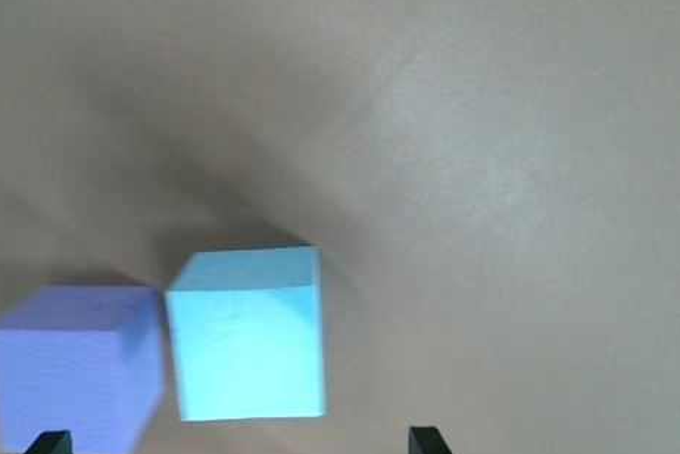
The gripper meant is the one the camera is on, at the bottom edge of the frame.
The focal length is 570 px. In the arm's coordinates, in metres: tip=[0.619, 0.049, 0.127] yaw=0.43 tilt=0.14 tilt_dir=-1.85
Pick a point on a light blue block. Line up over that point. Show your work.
Light blue block: pixel (248, 332)
Going straight down, the gripper lands at: (267, 337)
Error right in the picture ≈ -0.008 m
Error up in the picture ≈ 0.002 m
Picture right, in the arm's axes = (cos(yaw), sin(yaw)) = (cos(0.43), sin(0.43)) = (0.909, 0.417)
Picture up, in the arm's axes = (-sin(yaw), cos(yaw)) = (-0.417, 0.909)
Move = error right * picture right + error up * picture up = -0.008 * (0.909, 0.417) + 0.002 * (-0.417, 0.909) = (-0.008, -0.002) m
New position = tip + move = (0.619, 0.049) + (-0.008, -0.002) = (0.611, 0.047) m
Length of the move = sqrt((-0.008)^2 + (-0.002)^2) = 0.008 m
Lined up before the move (within 0.02 m)? 0.008 < 0.02, so yes
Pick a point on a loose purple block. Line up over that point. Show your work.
Loose purple block: pixel (74, 369)
Going straight down, the gripper lands at: (267, 337)
Error right in the picture ≈ -0.084 m
Error up in the picture ≈ -0.017 m
Picture right, in the arm's axes = (cos(yaw), sin(yaw)) = (cos(0.43), sin(0.43)) = (0.909, 0.417)
Picture up, in the arm's axes = (-sin(yaw), cos(yaw)) = (-0.417, 0.909)
Move = error right * picture right + error up * picture up = -0.084 * (0.909, 0.417) + (-0.017) * (-0.417, 0.909) = (-0.069, -0.050) m
New position = tip + move = (0.619, 0.049) + (-0.069, -0.050) = (0.550, -0.001) m
Length of the move = sqrt((-0.069)^2 + (-0.050)^2) = 0.085 m
Lined up before the move (within 0.02 m)? 0.085 >= 0.02, so no
